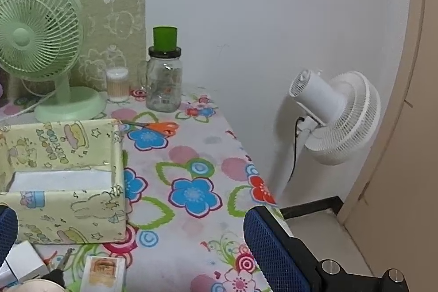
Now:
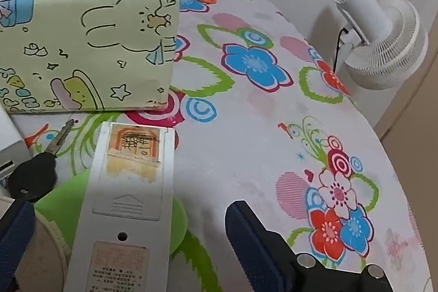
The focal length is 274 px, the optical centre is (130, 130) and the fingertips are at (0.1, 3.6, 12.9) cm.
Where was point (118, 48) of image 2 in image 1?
[91, 218]
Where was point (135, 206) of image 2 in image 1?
out of view
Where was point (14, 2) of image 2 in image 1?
[34, 197]
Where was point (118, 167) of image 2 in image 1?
[94, 280]
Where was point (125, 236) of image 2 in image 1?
out of view
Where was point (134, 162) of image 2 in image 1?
[102, 278]
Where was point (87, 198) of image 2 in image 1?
out of view
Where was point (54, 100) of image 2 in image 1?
[59, 239]
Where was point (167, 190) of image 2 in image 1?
[118, 291]
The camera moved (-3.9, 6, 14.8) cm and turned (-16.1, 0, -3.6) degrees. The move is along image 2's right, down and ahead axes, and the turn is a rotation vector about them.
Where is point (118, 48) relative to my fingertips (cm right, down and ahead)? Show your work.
In image 1: (91, 218)
Lens distortion: too large to triangulate
Depth ≈ 16.0 cm
Right of the camera = (x - centre x) × depth / focal length = (118 - 130) × 16.0 / 274 = -0.7 cm
Down from the camera = (y - centre y) × depth / focal length = (48 - 130) × 16.0 / 274 = -4.8 cm
Offset = (right, down, depth) - fingertips = (-0.7, -4.8, 16.0) - (0.1, 3.6, 12.9) = (-0.8, -8.4, 3.1) cm
Would closing now pinch that exact spot? no
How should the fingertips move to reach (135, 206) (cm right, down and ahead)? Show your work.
In image 1: out of view, so can't triangulate
Depth ≈ 12.7 cm
Right of the camera = (x - centre x) × depth / focal length = (135 - 130) × 12.7 / 274 = 0.2 cm
Down from the camera = (y - centre y) × depth / focal length = (206 - 130) × 12.7 / 274 = 3.5 cm
Offset = (right, down, depth) - fingertips = (0.2, 3.5, 12.7) - (0.1, 3.6, 12.9) = (0.1, -0.1, -0.2) cm
Would closing now pinch that exact spot? yes
